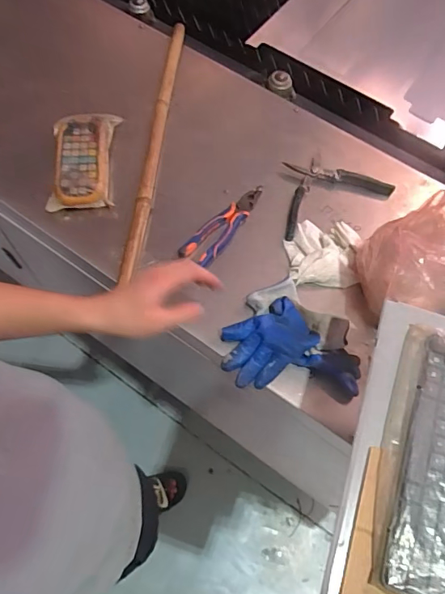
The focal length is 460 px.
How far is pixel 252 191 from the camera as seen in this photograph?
2.635 ft

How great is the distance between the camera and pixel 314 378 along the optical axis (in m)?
0.696

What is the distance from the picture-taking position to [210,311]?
2.381 ft

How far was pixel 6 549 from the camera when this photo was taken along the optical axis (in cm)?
27.7

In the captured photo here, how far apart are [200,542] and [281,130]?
115.6 centimetres

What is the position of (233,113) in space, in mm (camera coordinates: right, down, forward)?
(22, -362, 903)

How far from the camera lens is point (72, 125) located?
2.670ft

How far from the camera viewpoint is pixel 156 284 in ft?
1.825

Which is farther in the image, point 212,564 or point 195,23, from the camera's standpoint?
point 212,564

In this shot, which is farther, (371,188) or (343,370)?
(371,188)

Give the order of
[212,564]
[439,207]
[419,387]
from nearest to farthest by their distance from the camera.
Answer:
[419,387] → [439,207] → [212,564]

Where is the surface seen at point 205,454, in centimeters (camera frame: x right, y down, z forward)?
(-5.2, 49.6, 144.0)

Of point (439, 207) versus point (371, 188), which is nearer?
point (439, 207)

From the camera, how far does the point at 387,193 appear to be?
0.816 m

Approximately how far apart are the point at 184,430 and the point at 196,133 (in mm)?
944

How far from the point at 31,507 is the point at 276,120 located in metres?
0.787

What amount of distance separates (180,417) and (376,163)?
0.994m

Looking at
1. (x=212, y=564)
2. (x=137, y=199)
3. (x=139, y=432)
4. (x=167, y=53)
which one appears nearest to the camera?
(x=137, y=199)

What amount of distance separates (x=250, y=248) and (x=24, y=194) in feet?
1.327

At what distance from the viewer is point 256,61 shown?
38.29 inches

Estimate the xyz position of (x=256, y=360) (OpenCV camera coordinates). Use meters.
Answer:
(0.051, 0.095, 0.683)

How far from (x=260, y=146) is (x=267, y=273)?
26.5 cm

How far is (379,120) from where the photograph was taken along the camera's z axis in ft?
2.941
